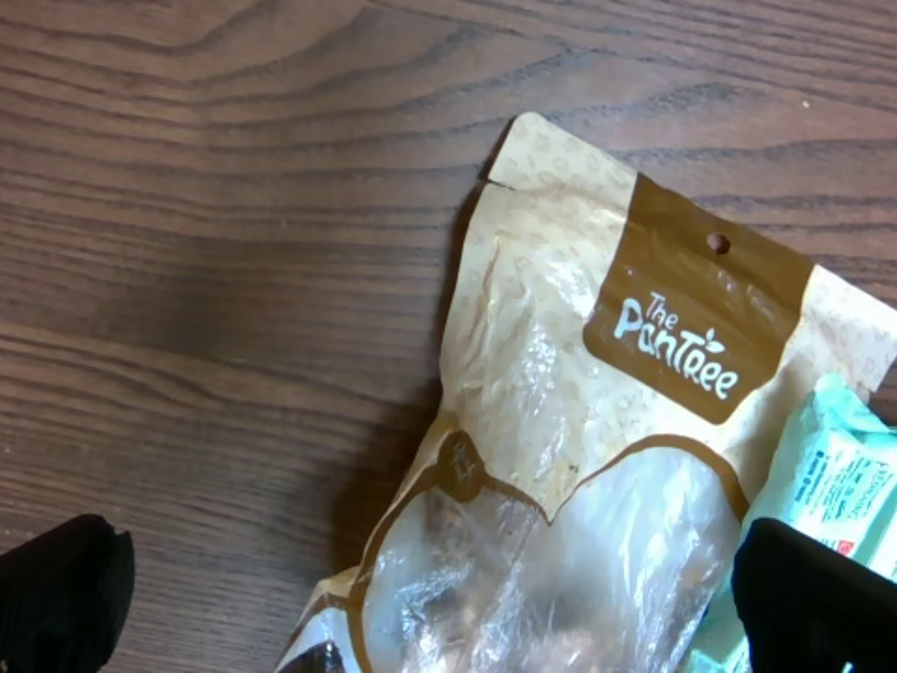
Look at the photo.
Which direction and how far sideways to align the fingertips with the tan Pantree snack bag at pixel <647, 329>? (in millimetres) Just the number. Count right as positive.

71

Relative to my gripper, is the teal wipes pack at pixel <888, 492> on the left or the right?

right

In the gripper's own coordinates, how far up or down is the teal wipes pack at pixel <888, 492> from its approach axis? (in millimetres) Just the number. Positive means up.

-50

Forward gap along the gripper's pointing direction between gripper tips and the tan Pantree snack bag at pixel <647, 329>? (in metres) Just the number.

0.094

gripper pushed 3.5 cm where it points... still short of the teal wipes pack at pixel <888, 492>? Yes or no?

Yes.

